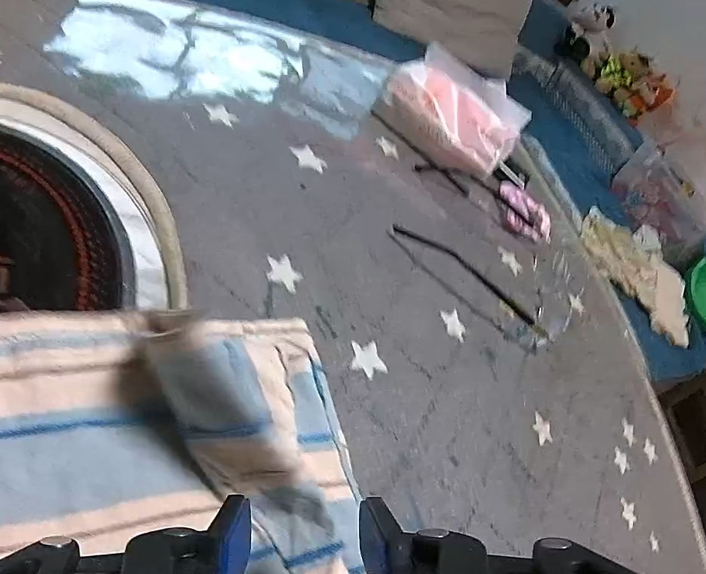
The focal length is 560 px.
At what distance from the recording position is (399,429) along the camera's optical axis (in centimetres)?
29.8

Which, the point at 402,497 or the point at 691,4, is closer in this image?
the point at 402,497

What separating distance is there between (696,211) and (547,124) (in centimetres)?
61.5

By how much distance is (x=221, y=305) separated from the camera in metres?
0.29

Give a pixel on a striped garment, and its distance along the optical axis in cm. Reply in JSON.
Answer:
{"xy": [16, 439], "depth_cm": 17.4}

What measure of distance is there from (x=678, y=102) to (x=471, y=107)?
6.367 ft

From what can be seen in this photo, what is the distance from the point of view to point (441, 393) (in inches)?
13.11

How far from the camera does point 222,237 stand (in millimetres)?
316

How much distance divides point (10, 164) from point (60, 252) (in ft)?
0.24

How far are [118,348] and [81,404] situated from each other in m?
0.03

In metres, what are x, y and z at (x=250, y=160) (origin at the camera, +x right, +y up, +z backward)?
(-0.068, 0.088, -0.372)

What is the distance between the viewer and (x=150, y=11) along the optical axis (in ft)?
1.44

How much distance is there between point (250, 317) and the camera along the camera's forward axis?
0.29 m

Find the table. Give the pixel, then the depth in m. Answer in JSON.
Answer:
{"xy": [451, 410], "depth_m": 0.329}

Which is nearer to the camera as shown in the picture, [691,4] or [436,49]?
[436,49]

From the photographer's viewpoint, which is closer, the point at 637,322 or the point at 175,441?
the point at 175,441

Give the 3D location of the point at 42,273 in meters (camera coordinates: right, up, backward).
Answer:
(-0.152, 0.011, -0.246)

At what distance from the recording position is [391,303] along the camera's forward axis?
35.7 centimetres

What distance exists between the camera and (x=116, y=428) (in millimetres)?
196
